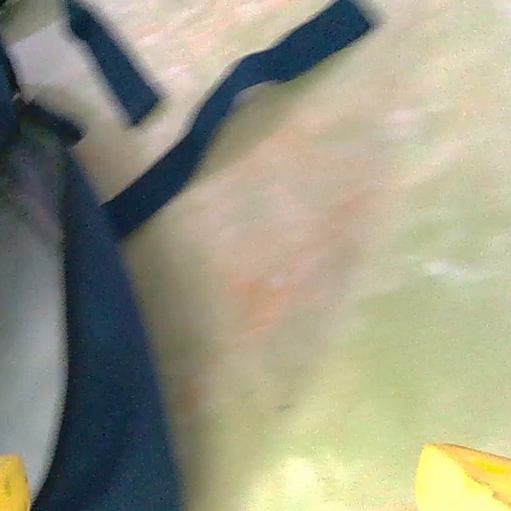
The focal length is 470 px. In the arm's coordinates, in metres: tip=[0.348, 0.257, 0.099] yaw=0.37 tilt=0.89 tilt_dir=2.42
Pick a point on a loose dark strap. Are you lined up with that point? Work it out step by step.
Loose dark strap: pixel (233, 97)
Going straight down, the gripper lands at: (342, 460)
Offset right in the picture ~ -0.030 m
Offset up in the picture ~ 0.160 m
Picture right, in the arm's axes = (cos(yaw), sin(yaw)) = (cos(0.37), sin(0.37)) = (0.932, 0.362)
Picture up, in the arm's axes = (-sin(yaw), cos(yaw)) = (-0.362, 0.932)
Move = offset right * picture right + offset up * picture up = -0.030 * (0.932, 0.362) + 0.160 * (-0.362, 0.932) = (-0.086, 0.138) m
New position = tip + move = (0.348, 0.257) + (-0.086, 0.138) = (0.262, 0.395) m
Length of the move = sqrt((-0.086)**2 + 0.138**2) = 0.163 m
Lined up (within 0.02 m)? 0.163 >= 0.02, so no
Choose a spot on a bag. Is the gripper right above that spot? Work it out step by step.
Bag: pixel (100, 458)
Going straight down, the gripper lands at: (342, 460)
Offset right in the picture ~ -0.070 m
Offset up in the picture ~ 0.002 m
Picture right, in the arm's axes = (cos(yaw), sin(yaw)) = (cos(0.37), sin(0.37)) = (0.932, 0.362)
Picture up, in the arm's axes = (-sin(yaw), cos(yaw)) = (-0.362, 0.932)
Move = offset right * picture right + offset up * picture up = -0.070 * (0.932, 0.362) + 0.002 * (-0.362, 0.932) = (-0.066, -0.023) m
New position = tip + move = (0.348, 0.257) + (-0.066, -0.023) = (0.282, 0.234) m
Length of the move = sqrt((-0.066)**2 + (-0.023)**2) = 0.070 m
Lined up (within 0.02 m)? 0.070 >= 0.02, so no
